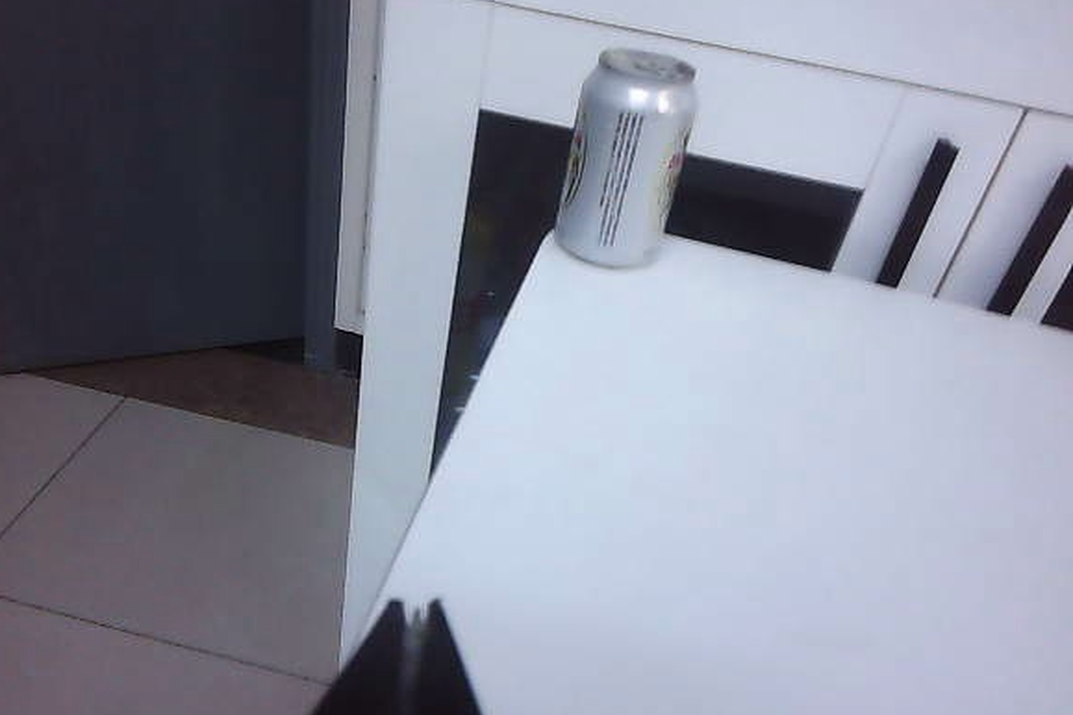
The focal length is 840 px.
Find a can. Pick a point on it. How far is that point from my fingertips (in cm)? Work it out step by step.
Where the fingertips would meet: at (413, 629), depth ≈ 9.5 cm
Can: at (627, 158), depth ≈ 45.9 cm
Forward = object depth − fingertip depth = 45.9 − 9.5 = 36.4 cm
Right of the fingertips ≈ 8.1 cm
Down from the fingertips ≈ -11.2 cm
Distance = √(forward² + right² + down²) = √(36.4² + 8.1² + (-11.2)²) = 38.9 cm
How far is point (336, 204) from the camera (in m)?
1.449
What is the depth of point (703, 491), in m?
0.350
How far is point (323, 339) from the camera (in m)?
1.614
